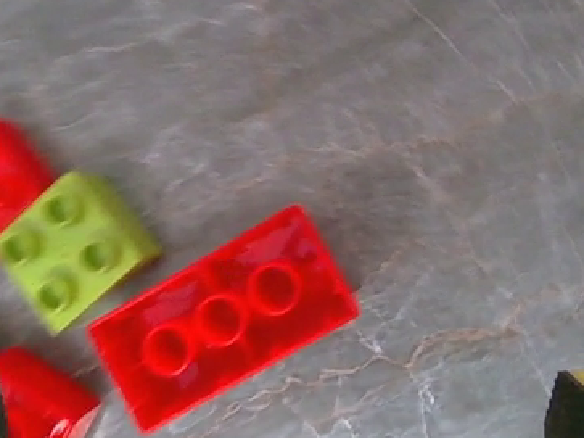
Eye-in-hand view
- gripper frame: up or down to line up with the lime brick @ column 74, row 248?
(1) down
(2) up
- (1) down
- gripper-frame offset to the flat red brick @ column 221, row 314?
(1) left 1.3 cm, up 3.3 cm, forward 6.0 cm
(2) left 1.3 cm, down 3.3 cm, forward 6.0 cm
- (2) left 1.3 cm, down 3.3 cm, forward 6.0 cm
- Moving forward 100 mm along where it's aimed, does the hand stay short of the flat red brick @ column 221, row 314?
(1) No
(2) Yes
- (1) No
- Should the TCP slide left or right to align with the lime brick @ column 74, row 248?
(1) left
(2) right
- (1) left
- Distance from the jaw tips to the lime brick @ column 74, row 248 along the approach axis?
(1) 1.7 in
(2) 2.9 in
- (2) 2.9 in
